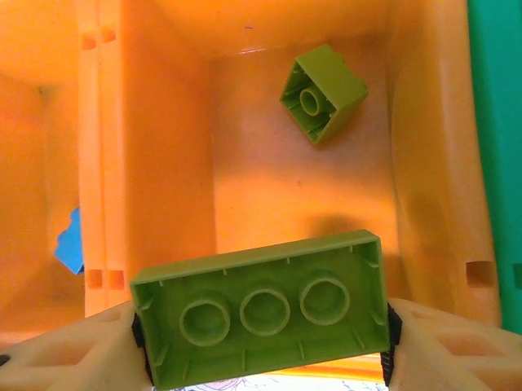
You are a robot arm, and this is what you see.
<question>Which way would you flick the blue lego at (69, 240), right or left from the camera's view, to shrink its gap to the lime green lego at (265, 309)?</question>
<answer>right</answer>
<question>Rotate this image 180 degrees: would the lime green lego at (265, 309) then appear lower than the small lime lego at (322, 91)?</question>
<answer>no</answer>
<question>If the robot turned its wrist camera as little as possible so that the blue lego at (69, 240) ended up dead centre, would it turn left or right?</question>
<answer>left</answer>
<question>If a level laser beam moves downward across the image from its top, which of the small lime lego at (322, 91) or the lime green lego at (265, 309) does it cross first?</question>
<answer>the small lime lego</answer>
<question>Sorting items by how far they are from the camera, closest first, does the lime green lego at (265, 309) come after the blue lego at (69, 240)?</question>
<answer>no</answer>
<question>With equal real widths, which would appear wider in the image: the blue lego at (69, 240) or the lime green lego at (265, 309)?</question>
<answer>the lime green lego</answer>
